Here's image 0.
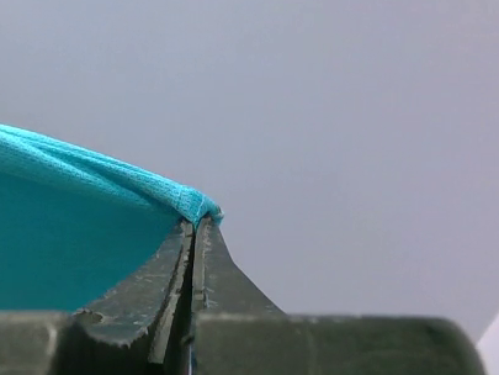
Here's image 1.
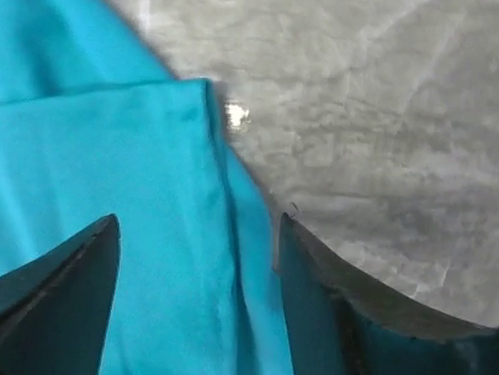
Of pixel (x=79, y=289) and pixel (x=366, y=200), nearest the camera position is pixel (x=79, y=289).
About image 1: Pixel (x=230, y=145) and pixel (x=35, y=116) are 87 mm apart.
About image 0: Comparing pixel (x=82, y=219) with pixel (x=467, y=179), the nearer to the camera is pixel (x=82, y=219).
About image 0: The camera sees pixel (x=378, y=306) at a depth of 676 mm.
